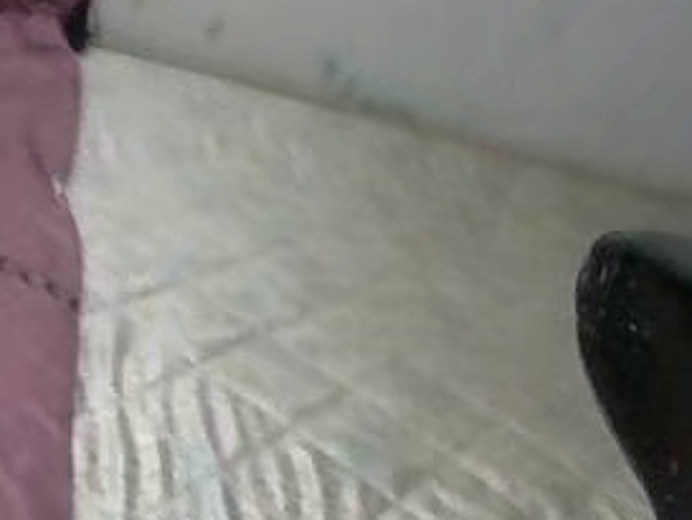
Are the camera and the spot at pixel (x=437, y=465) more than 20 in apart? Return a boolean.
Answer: True
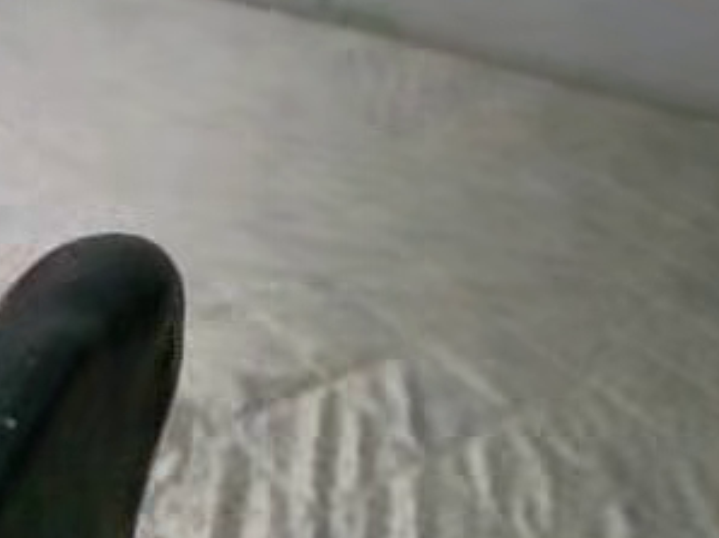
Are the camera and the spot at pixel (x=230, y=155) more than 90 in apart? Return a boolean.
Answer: False
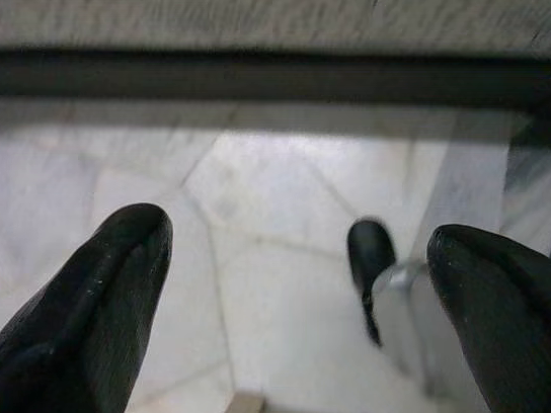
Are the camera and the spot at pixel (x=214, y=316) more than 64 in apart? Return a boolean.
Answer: False
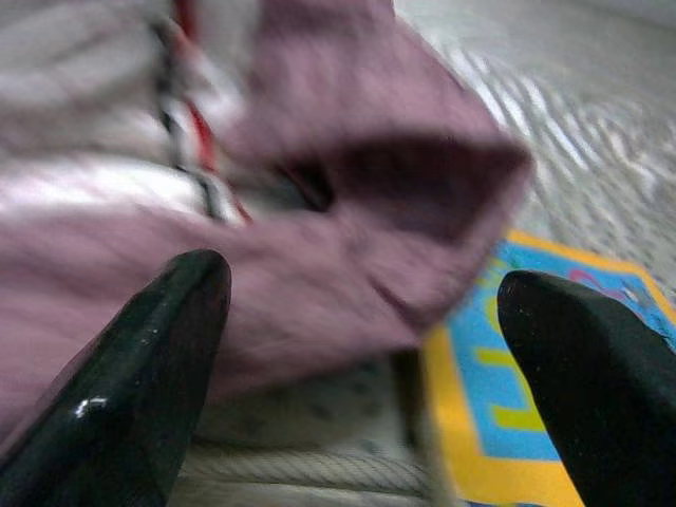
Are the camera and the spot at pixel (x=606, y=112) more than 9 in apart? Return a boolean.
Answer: True
